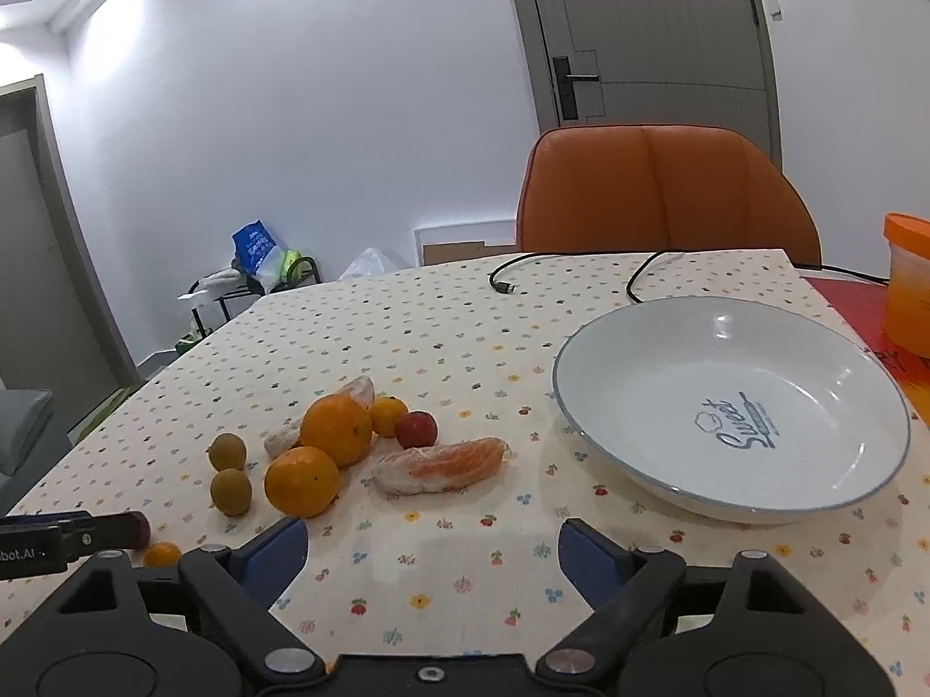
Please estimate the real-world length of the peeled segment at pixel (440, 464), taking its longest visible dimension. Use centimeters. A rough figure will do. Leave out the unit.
7

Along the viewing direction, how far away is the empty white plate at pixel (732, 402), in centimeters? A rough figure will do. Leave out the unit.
25

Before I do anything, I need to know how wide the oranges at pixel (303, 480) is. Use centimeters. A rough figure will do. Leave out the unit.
4

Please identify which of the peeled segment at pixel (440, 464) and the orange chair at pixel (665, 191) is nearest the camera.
peeled segment

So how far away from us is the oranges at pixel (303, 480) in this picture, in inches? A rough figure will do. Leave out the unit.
9

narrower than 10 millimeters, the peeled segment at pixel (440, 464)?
no

